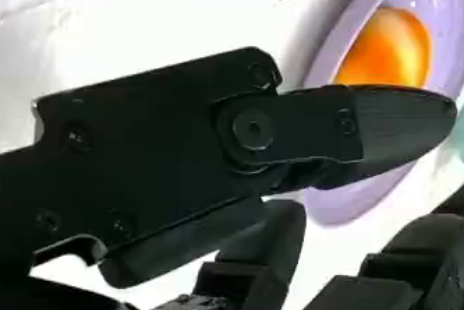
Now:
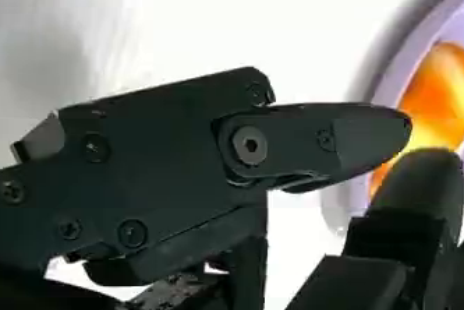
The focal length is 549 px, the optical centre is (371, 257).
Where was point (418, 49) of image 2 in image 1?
[363, 11]
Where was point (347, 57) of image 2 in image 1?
[289, 12]
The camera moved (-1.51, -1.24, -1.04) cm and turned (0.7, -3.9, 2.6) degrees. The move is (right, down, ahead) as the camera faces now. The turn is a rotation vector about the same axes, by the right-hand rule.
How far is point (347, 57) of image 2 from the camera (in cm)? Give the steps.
Same point in image 1: (289, 12)
Lens distortion: small
Without the rotation = (289, 12) rotated by (-0.7, 3.9, -2.6) degrees = (317, 25)
Parallax in y = 25 − 57 = -32 px
Pixels from centre = 25 − 257 = -232 px
Depth = (focal length × move down − pixels from centre × move ahead) / parallax = (549 × (-1.24) − (-232) × (-1.04)) / (-32) = (-680.76 − 241.28) / (-32) = -922.04 / (-32) = 28.8 cm
